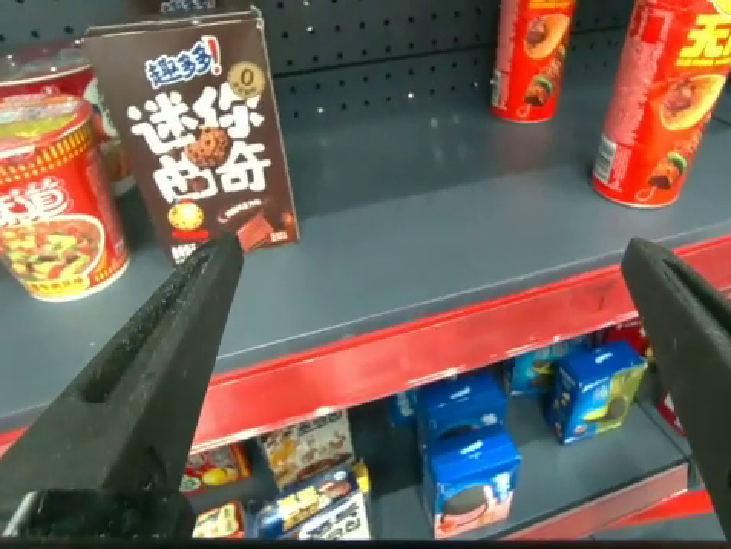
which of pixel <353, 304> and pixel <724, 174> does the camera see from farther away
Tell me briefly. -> pixel <724, 174>
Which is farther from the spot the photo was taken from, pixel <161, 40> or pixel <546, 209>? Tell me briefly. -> pixel <546, 209>
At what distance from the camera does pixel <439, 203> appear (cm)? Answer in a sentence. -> That's 39.0 cm.
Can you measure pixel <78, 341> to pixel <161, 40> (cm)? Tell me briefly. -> About 16.9 cm, straight-line.
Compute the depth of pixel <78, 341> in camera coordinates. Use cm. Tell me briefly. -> About 29.2 cm from the camera.
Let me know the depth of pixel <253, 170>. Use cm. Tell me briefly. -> 31.1 cm.
